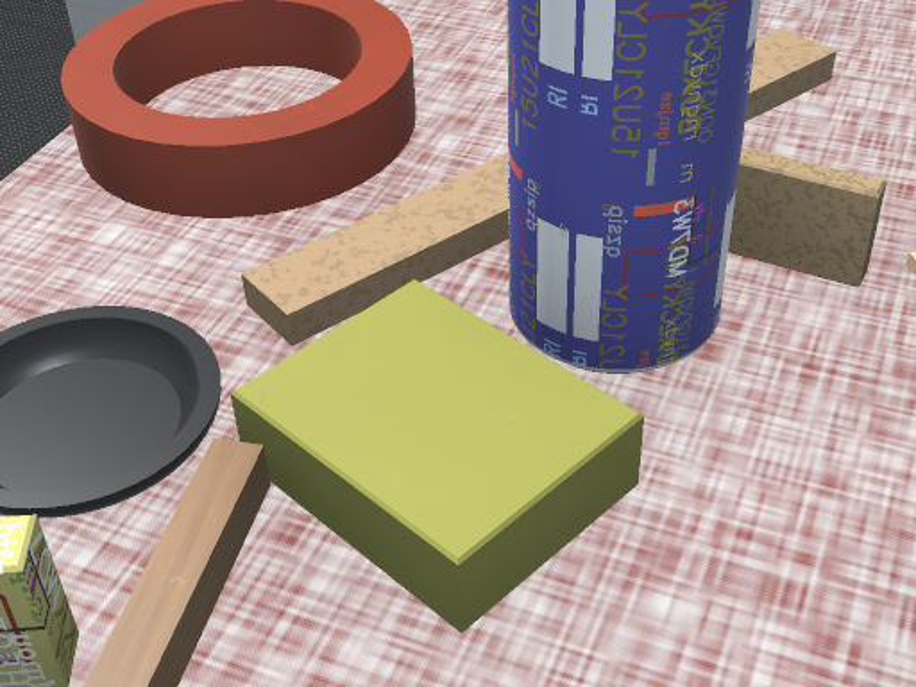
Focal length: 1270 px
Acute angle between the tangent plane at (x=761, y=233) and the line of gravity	0°
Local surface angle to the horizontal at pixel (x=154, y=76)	90°
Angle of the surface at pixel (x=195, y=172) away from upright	0°
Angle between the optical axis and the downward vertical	50°
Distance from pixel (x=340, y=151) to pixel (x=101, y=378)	9.9 cm
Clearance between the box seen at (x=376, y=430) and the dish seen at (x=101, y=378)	0.7 cm
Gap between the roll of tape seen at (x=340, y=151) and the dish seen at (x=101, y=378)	5.5 cm
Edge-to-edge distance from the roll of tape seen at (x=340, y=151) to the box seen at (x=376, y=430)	7.3 cm
